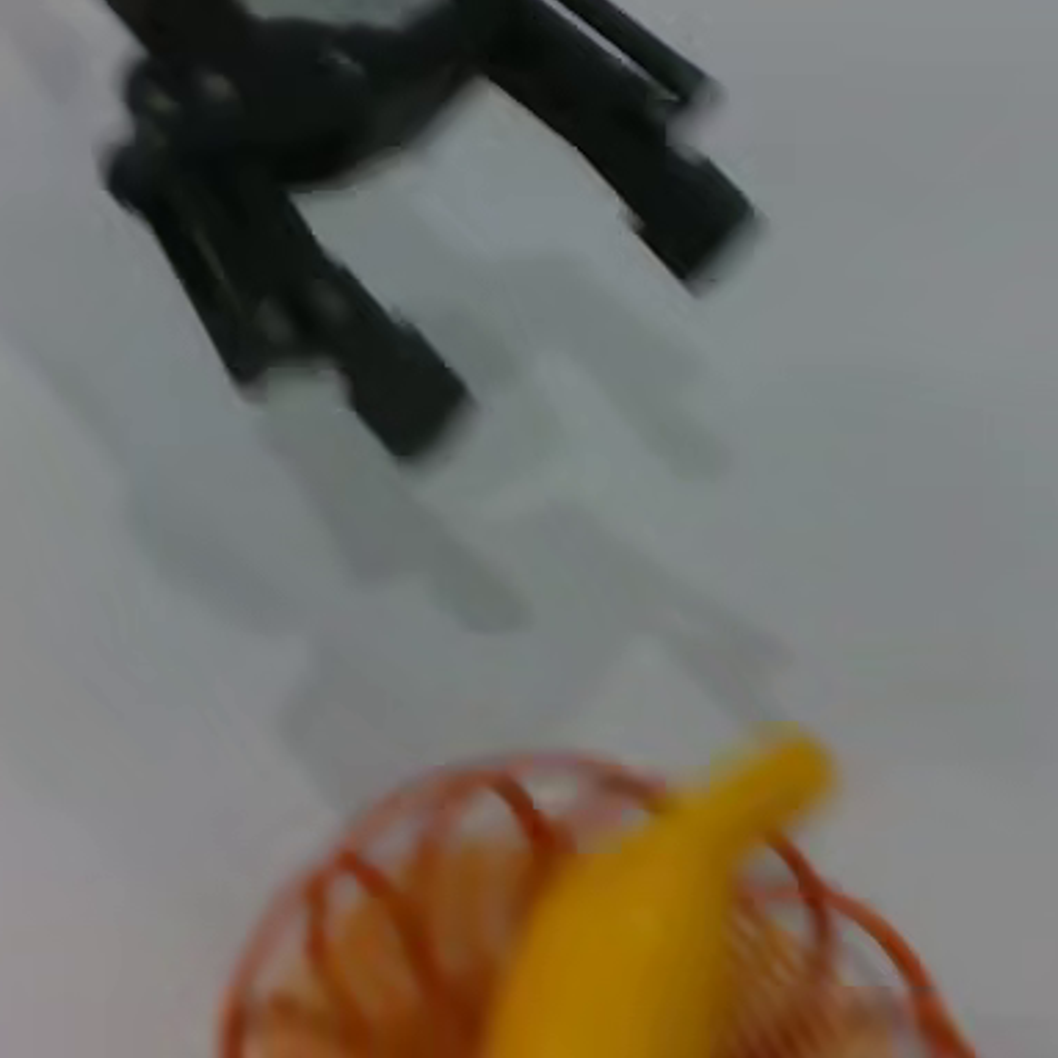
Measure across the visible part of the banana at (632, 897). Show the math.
Real size ≈ 2.8 cm
Edges: (564, 868), (729, 939)
Size in the image = √((729 - 564)² + (939 - 868)²) = 180 px
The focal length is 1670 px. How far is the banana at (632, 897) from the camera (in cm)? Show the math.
Depth = focal length × real size / size in the image = 1670 × 2.8 / 180 = 26.0 cm
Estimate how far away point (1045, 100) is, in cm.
47.4
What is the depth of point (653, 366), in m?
0.406
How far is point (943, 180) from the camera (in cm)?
45.2
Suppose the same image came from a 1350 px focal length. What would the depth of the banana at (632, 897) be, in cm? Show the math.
Depth = focal length × real size / size in the image = 1350 × 2.8 / 180 = 21.0 cm
